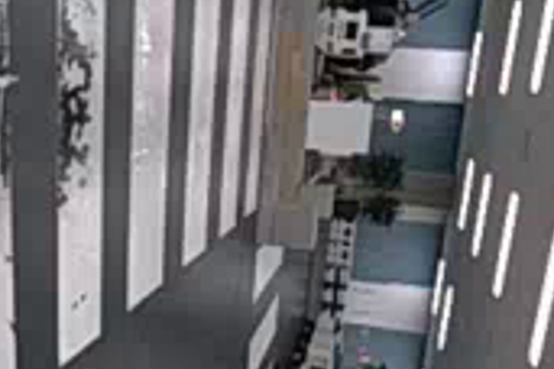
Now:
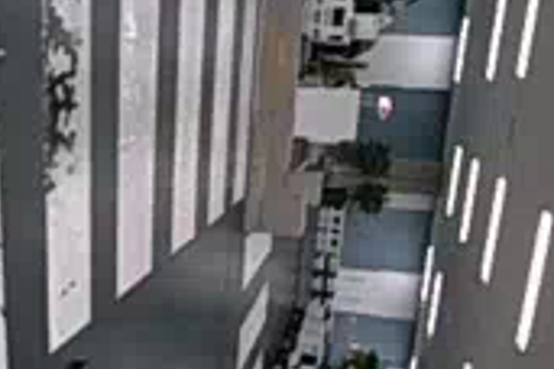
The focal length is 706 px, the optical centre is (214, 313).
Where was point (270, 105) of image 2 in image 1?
[283, 118]
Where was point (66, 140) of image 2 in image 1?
[79, 154]
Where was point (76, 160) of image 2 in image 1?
[88, 173]
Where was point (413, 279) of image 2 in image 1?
[423, 292]
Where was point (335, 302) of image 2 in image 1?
[345, 315]
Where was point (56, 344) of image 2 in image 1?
[66, 357]
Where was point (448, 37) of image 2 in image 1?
[461, 50]
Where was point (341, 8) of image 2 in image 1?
[355, 21]
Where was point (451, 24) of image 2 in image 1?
[465, 37]
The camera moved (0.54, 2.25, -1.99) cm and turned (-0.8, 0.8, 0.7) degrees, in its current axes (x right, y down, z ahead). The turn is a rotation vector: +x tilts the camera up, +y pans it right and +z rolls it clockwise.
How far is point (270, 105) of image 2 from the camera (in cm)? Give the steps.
In image 1: (283, 118)
Lens distortion: small
Corrected for the turn = (283, 118) rotated by (0.8, -0.8, -0.7) degrees = (271, 107)
Parallax in y = 107 - 105 = 2 px, too small to triangulate
Depth by eye ≈ 682.5 cm
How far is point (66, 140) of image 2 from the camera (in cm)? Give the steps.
In image 1: (79, 154)
Lens distortion: small
Corrected for the turn = (79, 154) rotated by (0.8, -0.8, -0.7) degrees = (66, 145)
Parallax in y = 145 - 140 = 5 px, too small to triangulate
Depth by eye ≈ 261.1 cm
